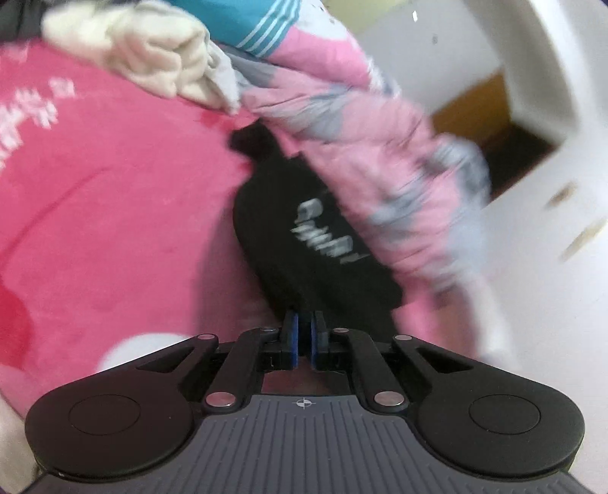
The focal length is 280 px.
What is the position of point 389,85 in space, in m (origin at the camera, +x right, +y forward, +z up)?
(0.255, 0.731, 0.501)

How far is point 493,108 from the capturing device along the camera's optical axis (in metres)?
2.00

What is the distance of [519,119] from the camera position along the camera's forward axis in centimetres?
198.9

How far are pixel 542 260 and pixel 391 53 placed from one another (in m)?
2.00

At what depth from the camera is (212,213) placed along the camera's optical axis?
0.27m

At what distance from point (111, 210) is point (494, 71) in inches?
122.32

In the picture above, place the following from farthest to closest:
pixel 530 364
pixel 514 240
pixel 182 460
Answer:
pixel 514 240 → pixel 530 364 → pixel 182 460

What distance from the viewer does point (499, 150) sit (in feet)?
6.91

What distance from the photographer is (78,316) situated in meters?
0.12

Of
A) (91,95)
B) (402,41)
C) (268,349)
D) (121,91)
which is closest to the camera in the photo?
(268,349)

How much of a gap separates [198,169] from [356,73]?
0.59m

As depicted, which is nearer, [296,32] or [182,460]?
[182,460]

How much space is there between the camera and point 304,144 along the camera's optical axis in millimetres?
640

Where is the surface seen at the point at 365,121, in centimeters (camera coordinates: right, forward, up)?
(15.8, 67.8, 33.7)

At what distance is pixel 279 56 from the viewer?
1.745 feet

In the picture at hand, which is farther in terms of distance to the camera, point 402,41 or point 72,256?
point 402,41

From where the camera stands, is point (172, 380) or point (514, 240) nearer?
point (172, 380)

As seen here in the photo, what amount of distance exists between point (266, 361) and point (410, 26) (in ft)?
9.01

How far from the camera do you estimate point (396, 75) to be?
2058mm

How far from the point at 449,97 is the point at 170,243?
276.4 centimetres

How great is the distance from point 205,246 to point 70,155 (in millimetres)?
151

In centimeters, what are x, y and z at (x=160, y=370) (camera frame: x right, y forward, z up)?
(-4.4, 7.4, -3.6)

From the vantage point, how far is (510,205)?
1.73 metres
